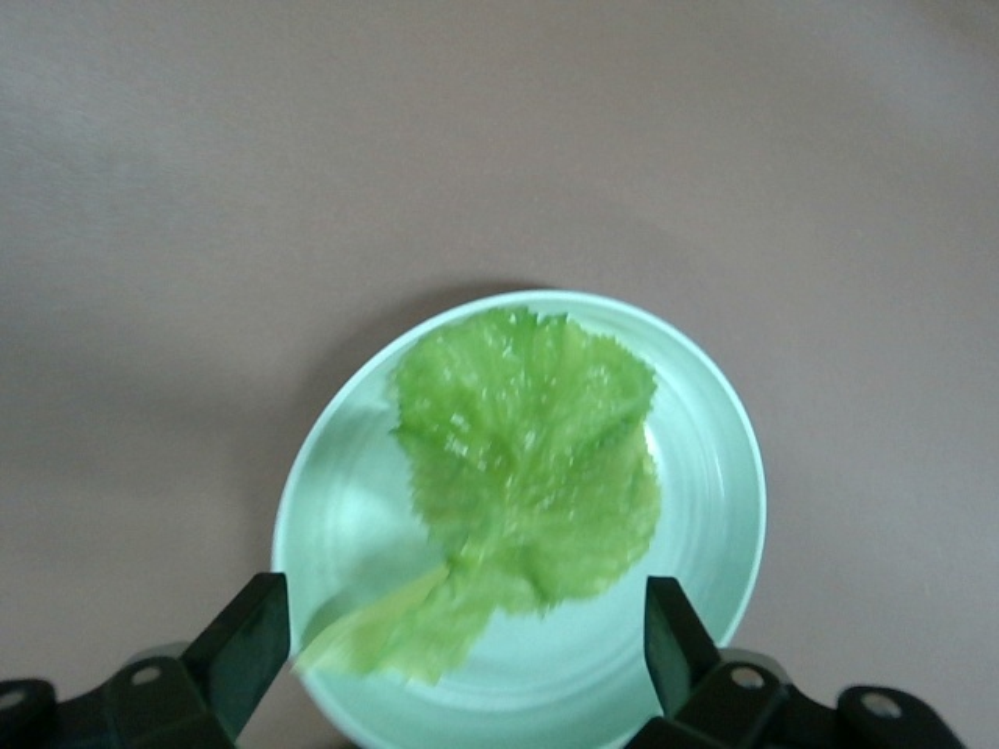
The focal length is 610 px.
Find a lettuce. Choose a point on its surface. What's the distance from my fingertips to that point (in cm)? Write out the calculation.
Where the fingertips would meet: at (466, 609), depth: about 16.4 cm
Lettuce: at (525, 467), depth: about 23.5 cm
Ahead = object depth - fingertip depth = 23.5 - 16.4 = 7.1 cm
Right of the fingertips: about 1.8 cm
Down from the fingertips: about -2.9 cm
Straight-line distance = sqrt(ahead^2 + right^2 + down^2) = sqrt(7.1^2 + 1.8^2 + (-2.9)^2) = 7.9 cm
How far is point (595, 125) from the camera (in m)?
0.24
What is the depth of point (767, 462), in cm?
28.1
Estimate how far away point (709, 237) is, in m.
0.26
